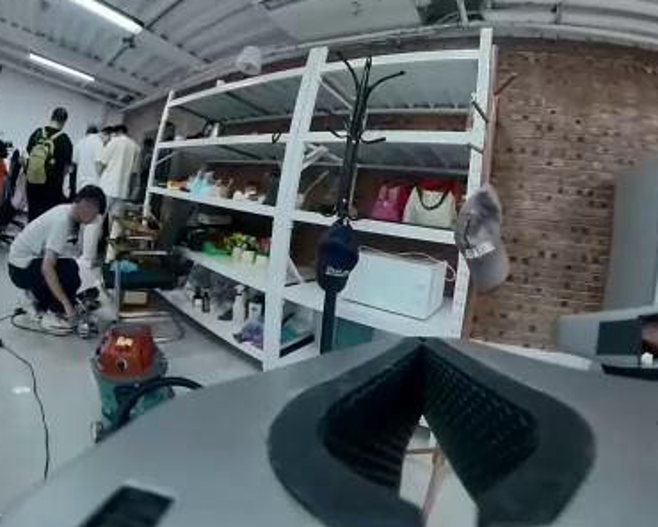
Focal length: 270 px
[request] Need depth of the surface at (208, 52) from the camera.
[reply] approximately 312 centimetres
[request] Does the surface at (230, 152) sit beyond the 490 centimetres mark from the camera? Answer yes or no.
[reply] no
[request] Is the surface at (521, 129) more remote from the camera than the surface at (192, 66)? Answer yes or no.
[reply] no
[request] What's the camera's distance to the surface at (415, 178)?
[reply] approximately 169 centimetres
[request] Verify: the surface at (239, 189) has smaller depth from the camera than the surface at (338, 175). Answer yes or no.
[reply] no
